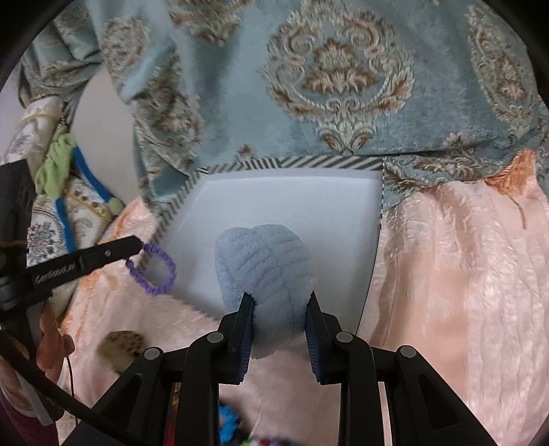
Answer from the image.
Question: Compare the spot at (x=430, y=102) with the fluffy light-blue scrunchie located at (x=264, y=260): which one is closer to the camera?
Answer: The fluffy light-blue scrunchie located at (x=264, y=260).

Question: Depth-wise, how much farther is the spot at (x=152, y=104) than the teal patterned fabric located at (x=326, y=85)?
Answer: 6.7 centimeters.

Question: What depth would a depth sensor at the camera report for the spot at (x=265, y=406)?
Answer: 15.2 centimeters.

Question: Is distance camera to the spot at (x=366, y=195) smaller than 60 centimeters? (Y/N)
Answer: Y.

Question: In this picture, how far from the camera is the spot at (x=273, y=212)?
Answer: 28.2 centimeters.

